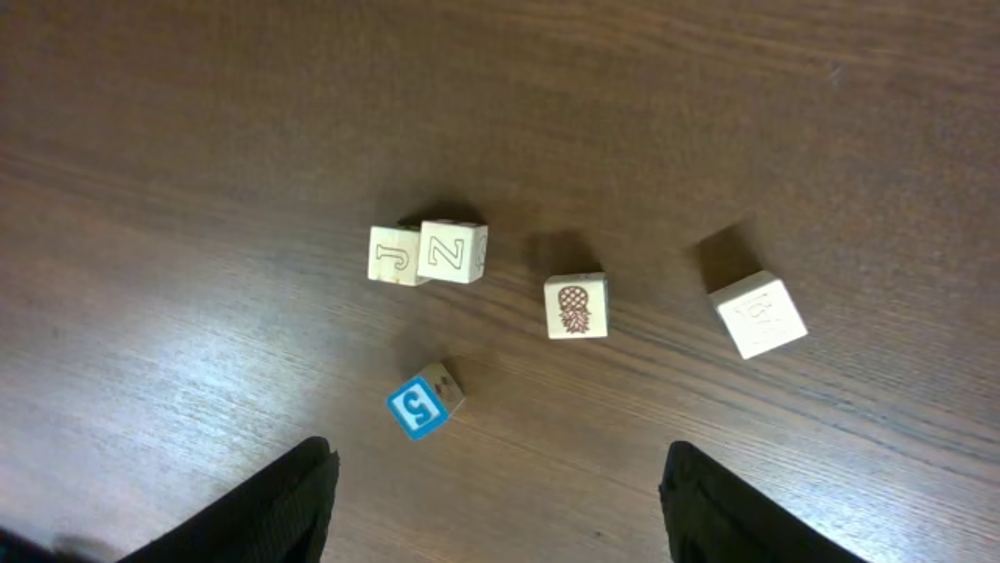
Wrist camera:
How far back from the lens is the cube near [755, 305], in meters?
roughly 0.236 meters
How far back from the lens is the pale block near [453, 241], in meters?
roughly 0.269 meters
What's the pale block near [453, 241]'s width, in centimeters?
roughly 3.5 centimeters
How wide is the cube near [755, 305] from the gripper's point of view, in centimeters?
roughly 3.0 centimeters
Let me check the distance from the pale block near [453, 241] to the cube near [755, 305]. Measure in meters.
roughly 0.151 meters
